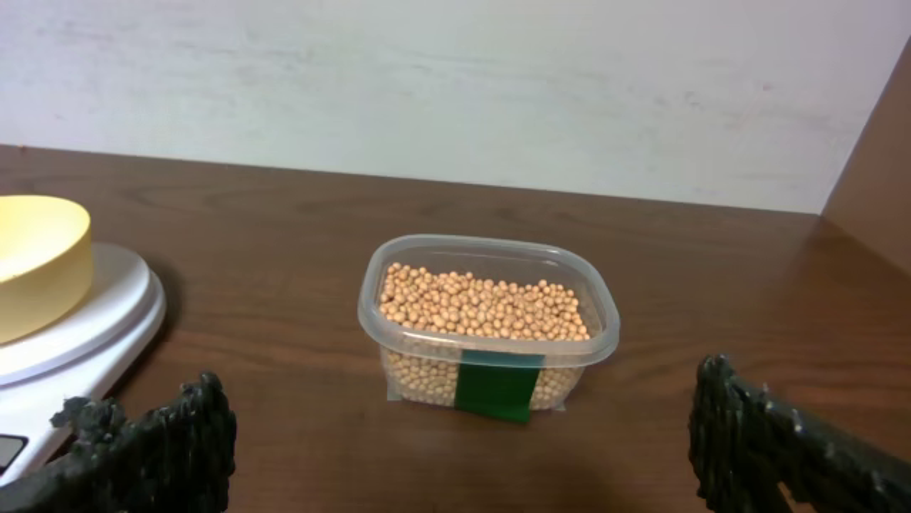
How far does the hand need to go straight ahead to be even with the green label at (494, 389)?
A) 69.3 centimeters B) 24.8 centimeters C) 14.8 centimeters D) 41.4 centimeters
C
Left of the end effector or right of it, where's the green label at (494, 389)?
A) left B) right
B
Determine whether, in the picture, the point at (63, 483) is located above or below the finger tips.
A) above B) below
B
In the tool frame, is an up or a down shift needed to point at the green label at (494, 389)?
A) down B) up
A
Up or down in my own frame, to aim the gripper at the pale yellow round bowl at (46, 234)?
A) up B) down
B
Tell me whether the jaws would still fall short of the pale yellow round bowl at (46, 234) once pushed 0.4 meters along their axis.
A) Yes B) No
B
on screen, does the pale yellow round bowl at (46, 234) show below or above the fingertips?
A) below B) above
B
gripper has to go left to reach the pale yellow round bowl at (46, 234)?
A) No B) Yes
B
